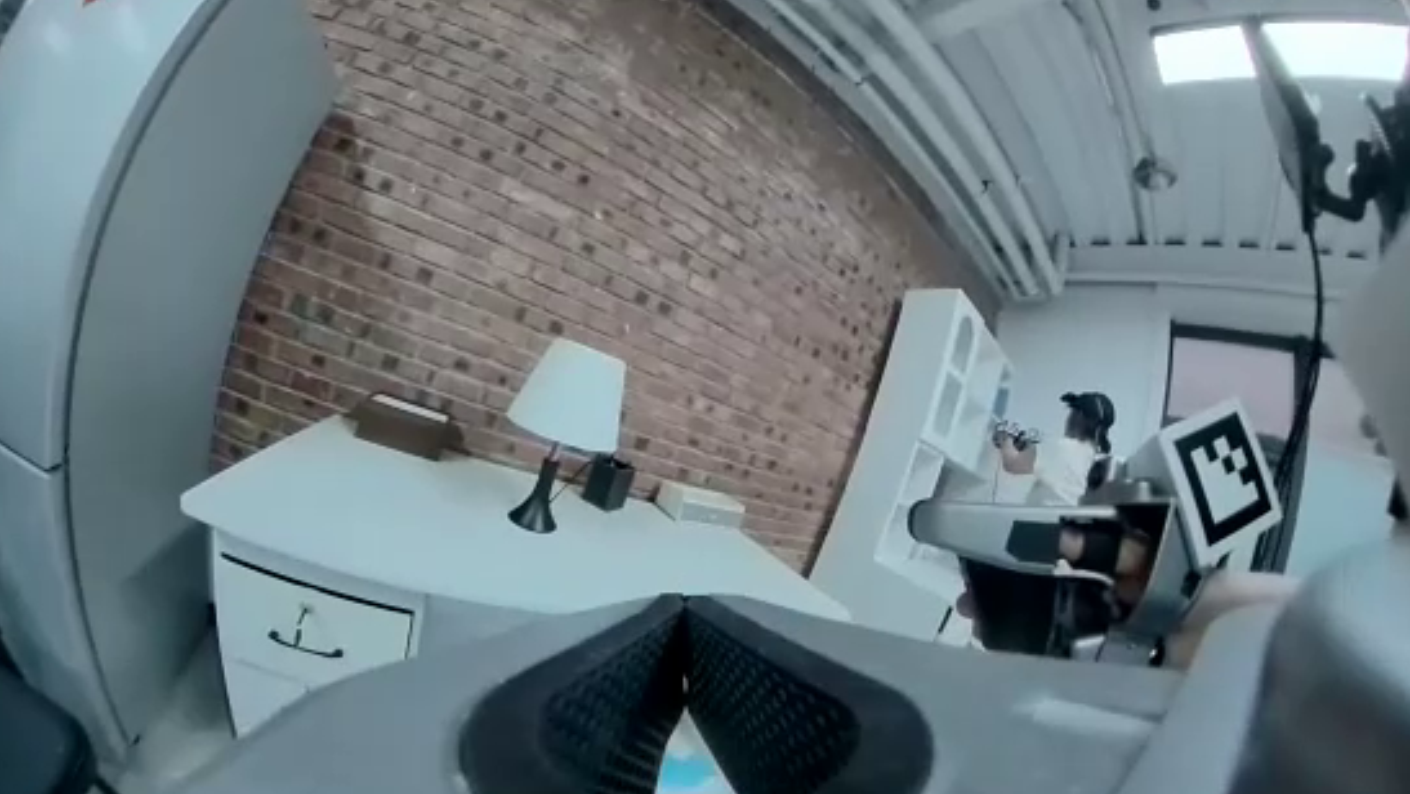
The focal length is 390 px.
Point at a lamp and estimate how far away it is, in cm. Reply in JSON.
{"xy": [565, 403], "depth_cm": 64.8}
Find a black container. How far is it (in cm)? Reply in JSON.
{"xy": [612, 478], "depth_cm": 95.9}
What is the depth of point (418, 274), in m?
0.83
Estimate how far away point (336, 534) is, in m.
0.41
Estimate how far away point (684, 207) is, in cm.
111.6
